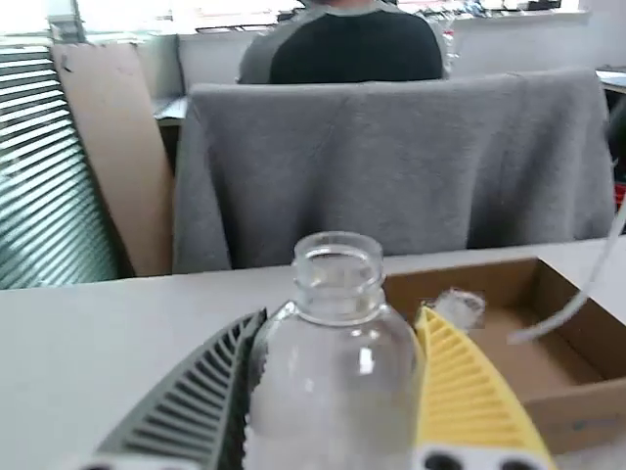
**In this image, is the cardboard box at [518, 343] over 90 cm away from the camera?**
no

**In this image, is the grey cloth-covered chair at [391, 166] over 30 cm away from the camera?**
yes

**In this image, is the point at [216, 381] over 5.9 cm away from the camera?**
yes

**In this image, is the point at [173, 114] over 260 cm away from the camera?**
no

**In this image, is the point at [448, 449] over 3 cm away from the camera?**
yes

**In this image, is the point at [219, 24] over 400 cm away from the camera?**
no

